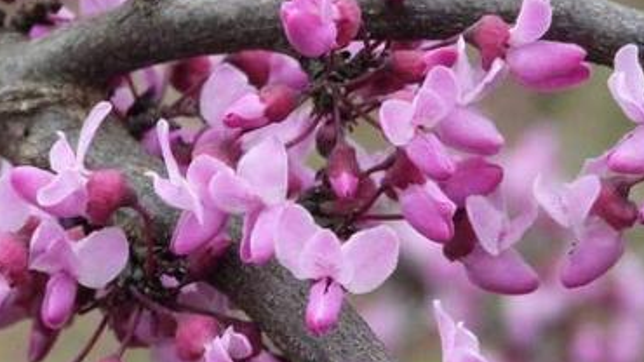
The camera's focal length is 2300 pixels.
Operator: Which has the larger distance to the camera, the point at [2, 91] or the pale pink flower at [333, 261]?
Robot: point at [2, 91]
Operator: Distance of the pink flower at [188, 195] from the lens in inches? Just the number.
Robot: 7.9
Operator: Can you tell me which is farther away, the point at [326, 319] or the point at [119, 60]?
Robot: point at [119, 60]
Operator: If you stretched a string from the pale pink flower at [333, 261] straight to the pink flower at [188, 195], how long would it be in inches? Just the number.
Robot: 0.6
